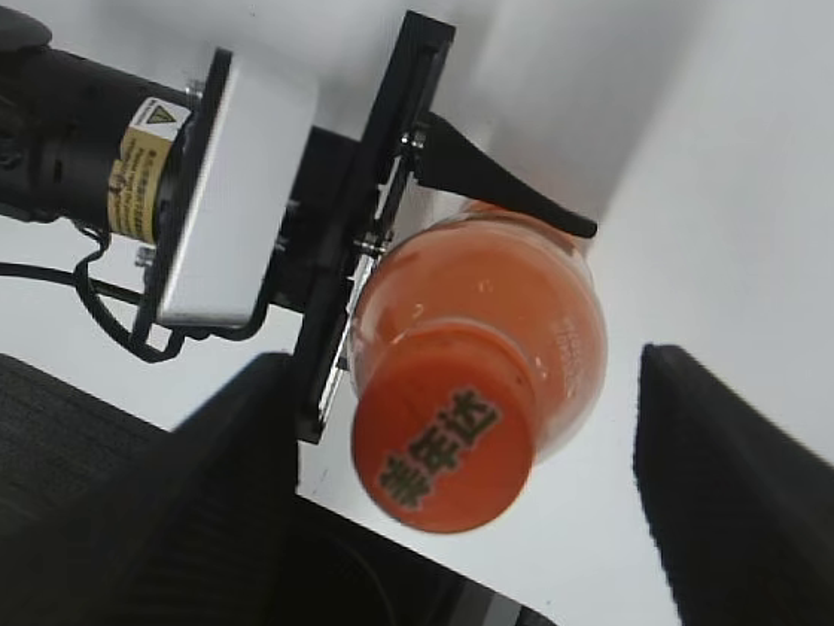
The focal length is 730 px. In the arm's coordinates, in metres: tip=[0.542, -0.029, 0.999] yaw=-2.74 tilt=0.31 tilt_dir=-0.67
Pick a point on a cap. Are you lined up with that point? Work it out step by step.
Cap: pixel (444, 443)
Spot straight below the gripper: (468, 404)
Gap right in the image ≈ -0.003 m
Gap up in the image ≈ -0.002 m
Image right, in the arm's axes = (cos(yaw), sin(yaw)) = (cos(-2.74), sin(-2.74)) = (-0.920, -0.391)
Image up, in the arm's axes = (-sin(yaw), cos(yaw)) = (0.391, -0.920)
Move = gap right · image right + gap up · image up = -0.003 · (-0.920, -0.391) + (-0.002) · (0.391, -0.920) = (0.002, 0.003) m
Target = tip + move = (0.542, -0.029) + (0.002, 0.003) = (0.544, -0.026) m
Length of the move = √(0.002² + 0.003²) = 0.004 m
Lined up (within 0.02 m)? 0.004 < 0.02, so yes
